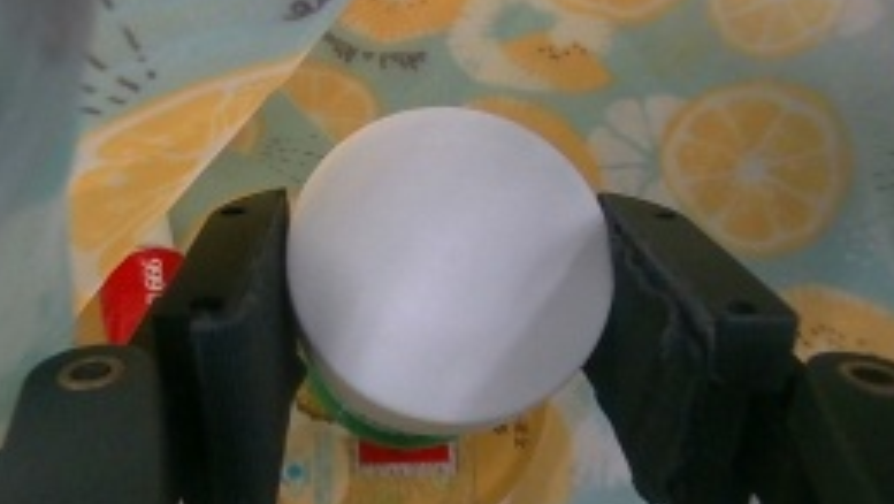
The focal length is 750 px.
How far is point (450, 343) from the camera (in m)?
0.08
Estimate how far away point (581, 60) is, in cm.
21.0
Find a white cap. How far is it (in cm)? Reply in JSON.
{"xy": [447, 239], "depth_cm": 8.4}
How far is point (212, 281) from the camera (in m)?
0.08
